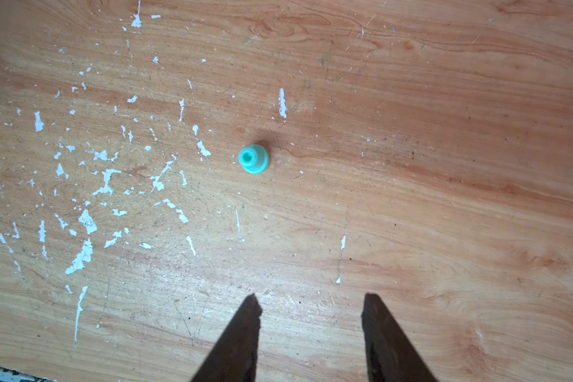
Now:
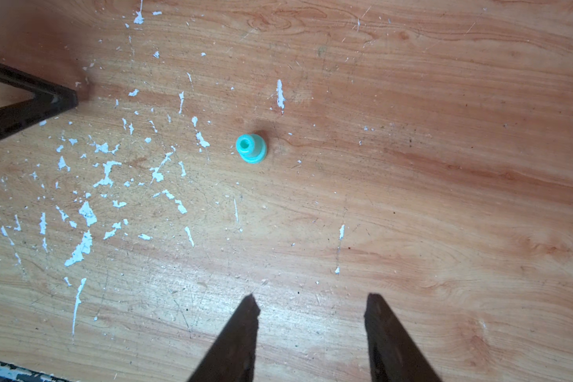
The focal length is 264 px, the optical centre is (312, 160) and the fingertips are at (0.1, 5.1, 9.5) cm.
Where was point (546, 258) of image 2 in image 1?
[542, 270]
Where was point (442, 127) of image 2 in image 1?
[444, 139]
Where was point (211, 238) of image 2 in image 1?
[213, 247]
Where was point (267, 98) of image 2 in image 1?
[269, 108]
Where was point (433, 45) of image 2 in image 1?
[437, 56]
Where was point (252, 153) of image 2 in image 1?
[255, 164]
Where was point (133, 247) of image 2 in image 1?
[134, 255]
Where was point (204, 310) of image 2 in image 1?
[206, 319]
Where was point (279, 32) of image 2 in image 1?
[281, 39]
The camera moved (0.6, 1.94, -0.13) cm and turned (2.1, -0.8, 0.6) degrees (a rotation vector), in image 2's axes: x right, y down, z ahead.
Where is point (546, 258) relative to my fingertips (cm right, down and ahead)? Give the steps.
Same point in image 1: (542, 270)
Lens distortion: small
With the camera's turn undone = (542, 270) rotated by (-2.1, 0.8, -0.6) degrees = (554, 280)
Shift in y = 280 - 258 = 22 px
Pixels from centre = 280 - 160 = 120 px
Depth = (focal length * move down - pixels from centre * move ahead) / shift = (264 * 1.94 - 120 * (-0.13)) / 22 = (512.16 - (-15.6)) / 22 = 527.76 / 22 = 24.0 cm
Right of the camera ≈ 21.3 cm
Down from the camera ≈ 8.3 cm
From the fingertips = (right, down, depth) - fingertips = (21.3, 8.3, 24.0) - (0.1, 5.1, 9.5) = (21.2, 3.2, 14.5) cm
Between the fingers? no
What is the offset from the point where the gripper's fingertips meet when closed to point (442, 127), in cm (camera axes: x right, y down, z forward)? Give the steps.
Same point in image 1: (444, 139)
Lens distortion: small
With the camera's turn undone = (444, 139) rotated by (-2.1, 0.8, -0.6) degrees = (448, 147)
Shift in y = 147 - 127 = 20 px
Pixels from centre = 147 - 160 = -13 px
Depth = (focal length * move down - pixels from centre * move ahead) / shift = (264 * 1.94 - (-13) * (-0.13)) / 20 = (512.16 - 1.69) / 20 = 510.47 / 20 = 25.5 cm
Right of the camera ≈ 12.6 cm
Down from the camera ≈ -3.0 cm
From the fingertips = (right, down, depth) - fingertips = (12.6, -3.0, 25.5) - (0.1, 5.1, 9.5) = (12.5, -8.1, 16.0) cm
Between the fingers? no
